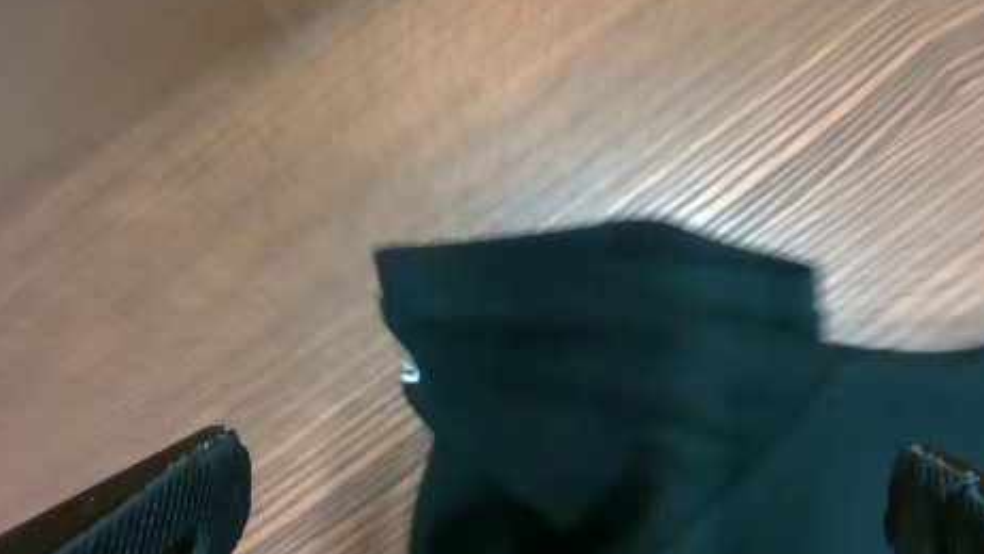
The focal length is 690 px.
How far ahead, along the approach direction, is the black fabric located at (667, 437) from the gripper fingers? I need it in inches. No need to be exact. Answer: 4 inches
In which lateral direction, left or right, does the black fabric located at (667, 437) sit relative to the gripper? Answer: right
